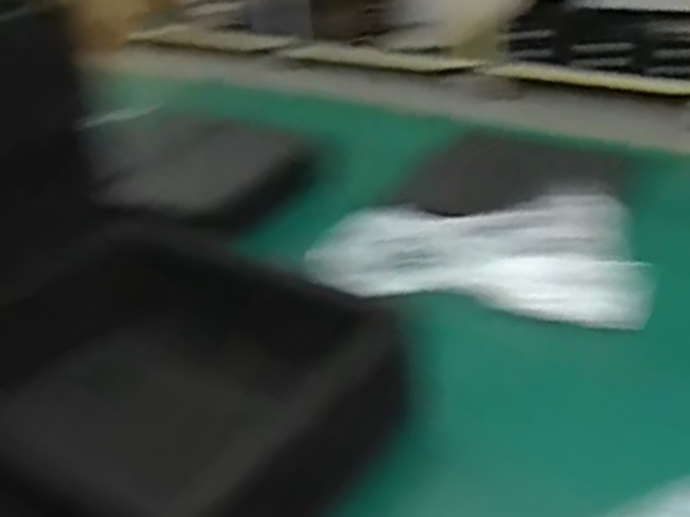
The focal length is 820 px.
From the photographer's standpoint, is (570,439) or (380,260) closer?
(570,439)

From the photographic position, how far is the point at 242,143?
1.24m

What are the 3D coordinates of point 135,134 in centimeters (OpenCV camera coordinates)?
(-29.0, -17.3, 115.6)

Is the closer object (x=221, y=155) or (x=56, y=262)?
(x=56, y=262)

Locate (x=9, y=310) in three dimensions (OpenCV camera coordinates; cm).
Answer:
(-35.1, 5.5, 87.9)

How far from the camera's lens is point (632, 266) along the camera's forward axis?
868mm

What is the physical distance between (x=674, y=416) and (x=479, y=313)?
21.9 centimetres

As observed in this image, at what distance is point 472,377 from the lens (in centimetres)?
82.8

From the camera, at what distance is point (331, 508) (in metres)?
0.68

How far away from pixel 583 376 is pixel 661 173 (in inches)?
14.61

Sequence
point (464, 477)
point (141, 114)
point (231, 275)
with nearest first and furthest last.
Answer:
point (464, 477), point (231, 275), point (141, 114)

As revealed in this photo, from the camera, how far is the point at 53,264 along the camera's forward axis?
2.884 ft

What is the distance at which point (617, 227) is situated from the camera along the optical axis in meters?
0.93

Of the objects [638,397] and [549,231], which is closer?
[638,397]

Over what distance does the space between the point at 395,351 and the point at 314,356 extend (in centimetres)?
7.0

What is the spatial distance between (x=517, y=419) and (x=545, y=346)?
8.1cm

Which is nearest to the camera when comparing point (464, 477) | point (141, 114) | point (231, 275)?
point (464, 477)

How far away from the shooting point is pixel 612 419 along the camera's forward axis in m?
0.82

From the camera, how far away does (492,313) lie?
0.85 m

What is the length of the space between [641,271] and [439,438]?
0.914 ft

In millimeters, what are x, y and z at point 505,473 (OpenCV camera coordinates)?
(162, 218, 826)

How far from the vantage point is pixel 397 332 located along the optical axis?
69.1 cm

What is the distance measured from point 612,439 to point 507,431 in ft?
0.35
